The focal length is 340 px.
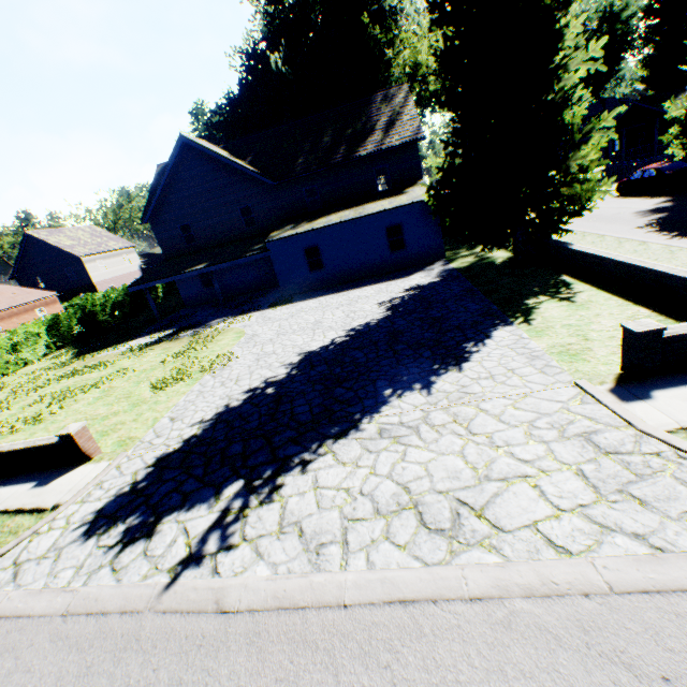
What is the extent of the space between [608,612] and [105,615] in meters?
5.79

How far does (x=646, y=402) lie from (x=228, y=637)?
6.73m

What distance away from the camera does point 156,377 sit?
1320 centimetres

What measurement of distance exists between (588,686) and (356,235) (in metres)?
19.6

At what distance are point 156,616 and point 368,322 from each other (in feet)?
33.0

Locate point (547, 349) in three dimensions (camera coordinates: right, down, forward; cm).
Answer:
(467, 13, 784)

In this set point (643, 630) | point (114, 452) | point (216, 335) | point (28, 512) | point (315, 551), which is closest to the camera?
point (643, 630)

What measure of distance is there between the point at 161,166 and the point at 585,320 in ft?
107

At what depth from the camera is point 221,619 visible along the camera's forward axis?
4.05 meters

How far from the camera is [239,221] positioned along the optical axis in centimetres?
2533

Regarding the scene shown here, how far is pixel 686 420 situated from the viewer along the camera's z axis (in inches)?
193

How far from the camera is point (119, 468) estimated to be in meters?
7.70

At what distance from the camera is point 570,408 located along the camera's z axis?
5832 mm

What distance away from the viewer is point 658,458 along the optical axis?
451 cm

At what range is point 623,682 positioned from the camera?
277 centimetres

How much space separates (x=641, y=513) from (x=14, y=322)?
48004 millimetres

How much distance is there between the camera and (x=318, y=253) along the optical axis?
2098 cm

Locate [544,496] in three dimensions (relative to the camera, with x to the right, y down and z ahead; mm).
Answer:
(2598, 1974, 4434)

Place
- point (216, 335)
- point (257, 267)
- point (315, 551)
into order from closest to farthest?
point (315, 551) → point (216, 335) → point (257, 267)

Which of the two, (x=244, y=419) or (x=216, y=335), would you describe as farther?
(x=216, y=335)

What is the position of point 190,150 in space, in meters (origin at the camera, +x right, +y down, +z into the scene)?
(-10.61, -13.37, 23.83)

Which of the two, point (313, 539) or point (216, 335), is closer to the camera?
point (313, 539)

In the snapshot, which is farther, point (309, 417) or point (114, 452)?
point (114, 452)
